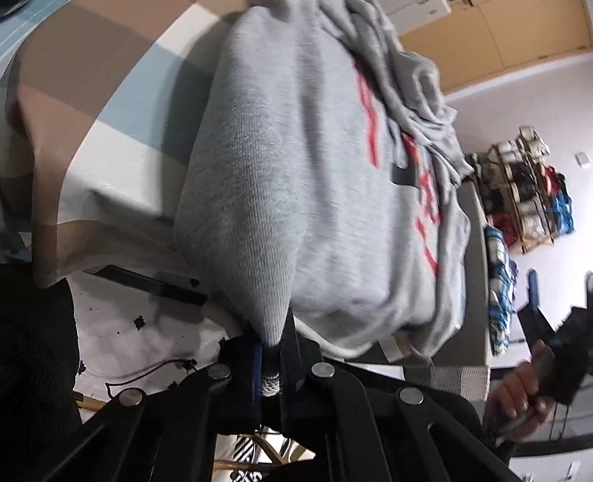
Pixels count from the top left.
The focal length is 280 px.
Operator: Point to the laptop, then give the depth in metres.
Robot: Laptop not visible
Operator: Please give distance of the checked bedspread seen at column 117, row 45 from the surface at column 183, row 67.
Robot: 0.039 m
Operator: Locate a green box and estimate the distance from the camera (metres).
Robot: Green box not visible
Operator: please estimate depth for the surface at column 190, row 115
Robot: 0.122 m
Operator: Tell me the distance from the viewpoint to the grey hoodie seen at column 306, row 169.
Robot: 0.169 m
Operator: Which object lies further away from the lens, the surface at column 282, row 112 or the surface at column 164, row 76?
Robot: The surface at column 282, row 112
